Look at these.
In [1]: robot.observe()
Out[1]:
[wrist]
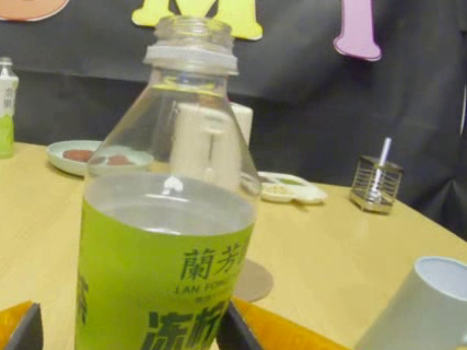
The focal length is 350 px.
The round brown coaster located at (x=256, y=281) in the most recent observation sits thirteen inches from the camera.
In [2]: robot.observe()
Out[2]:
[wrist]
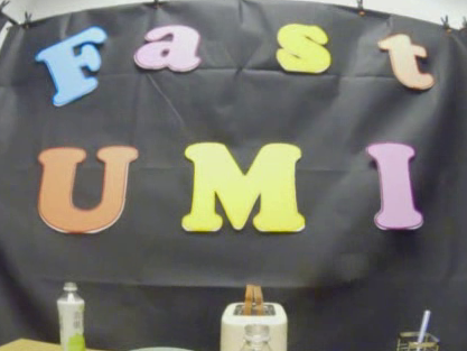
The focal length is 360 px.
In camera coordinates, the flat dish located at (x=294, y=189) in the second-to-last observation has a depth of twenty-six inches.
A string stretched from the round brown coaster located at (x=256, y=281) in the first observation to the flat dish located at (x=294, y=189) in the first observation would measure fifteen inches.
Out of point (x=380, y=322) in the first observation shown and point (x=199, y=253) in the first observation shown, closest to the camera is point (x=199, y=253) in the first observation shown.
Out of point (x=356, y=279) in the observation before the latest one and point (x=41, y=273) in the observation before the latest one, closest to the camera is point (x=41, y=273) in the observation before the latest one.
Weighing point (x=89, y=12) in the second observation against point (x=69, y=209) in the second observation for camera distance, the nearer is point (x=69, y=209) in the second observation.
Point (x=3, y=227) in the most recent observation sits thirty-six inches from the camera.
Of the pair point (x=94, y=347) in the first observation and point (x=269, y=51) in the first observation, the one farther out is point (x=269, y=51) in the first observation.
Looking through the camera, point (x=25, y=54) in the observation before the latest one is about twenty-eight inches away.
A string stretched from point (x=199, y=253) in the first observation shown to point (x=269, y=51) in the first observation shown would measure thirty-four inches.
